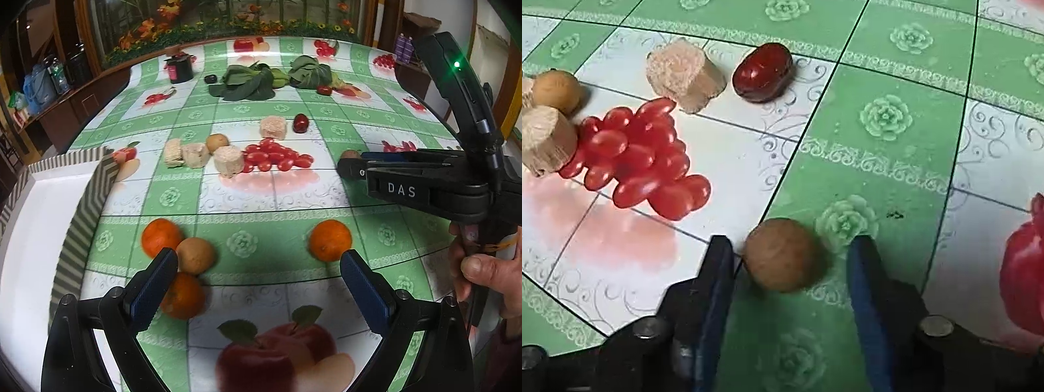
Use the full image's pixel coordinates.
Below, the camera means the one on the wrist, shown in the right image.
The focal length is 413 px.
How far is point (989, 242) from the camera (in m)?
0.12
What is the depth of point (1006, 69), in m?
0.17
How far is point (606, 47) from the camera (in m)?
0.22
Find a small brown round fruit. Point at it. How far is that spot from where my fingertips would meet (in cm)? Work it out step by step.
Where the fingertips would meet: at (785, 259), depth ≈ 12.9 cm
Small brown round fruit: at (784, 255), depth ≈ 11.5 cm
Forward = object depth − fingertip depth = 11.5 − 12.9 = -1.4 cm
Right of the fingertips ≈ -0.1 cm
Down from the fingertips ≈ -0.5 cm
Distance = √(forward² + right² + down²) = √((-1.4)² + (-0.1)² + (-0.5)²) = 1.5 cm
